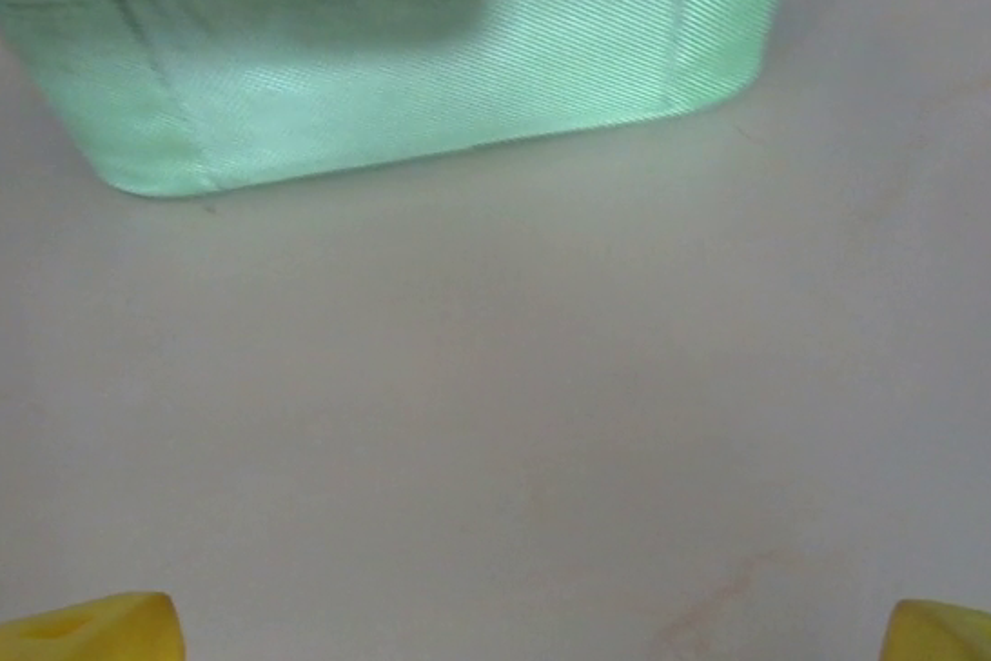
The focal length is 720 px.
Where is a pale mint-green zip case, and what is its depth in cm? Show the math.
Location: (420, 71)
Endpoints: (28, 69), (759, 69)
Apparent size = 759 − 28 = 731 px
Actual size ≈ 22.9 cm
Distance from the camera = focal length × actual size / apparent size = 720 × 22.9 / 731 = 22.6 cm
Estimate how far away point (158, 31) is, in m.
0.193
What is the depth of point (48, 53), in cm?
19.5
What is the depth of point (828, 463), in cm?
18.8
